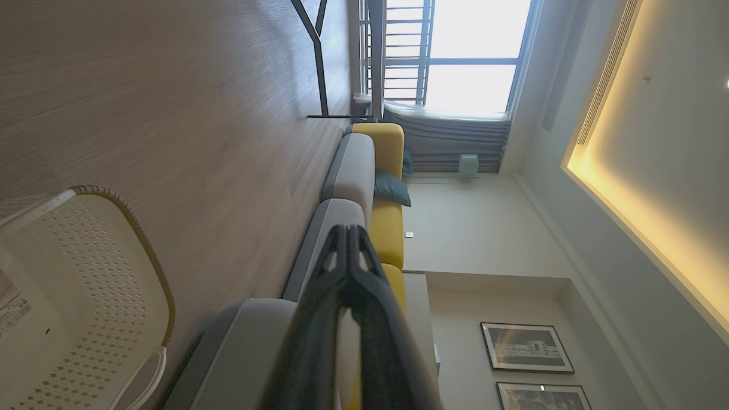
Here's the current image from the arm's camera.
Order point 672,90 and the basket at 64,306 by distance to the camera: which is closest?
the basket at 64,306
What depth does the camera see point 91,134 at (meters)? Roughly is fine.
0.47 m
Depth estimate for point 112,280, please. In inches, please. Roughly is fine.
17 in
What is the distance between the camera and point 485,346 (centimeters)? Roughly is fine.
227 cm
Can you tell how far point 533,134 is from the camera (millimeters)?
3571 mm
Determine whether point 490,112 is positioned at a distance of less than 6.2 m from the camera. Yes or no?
yes
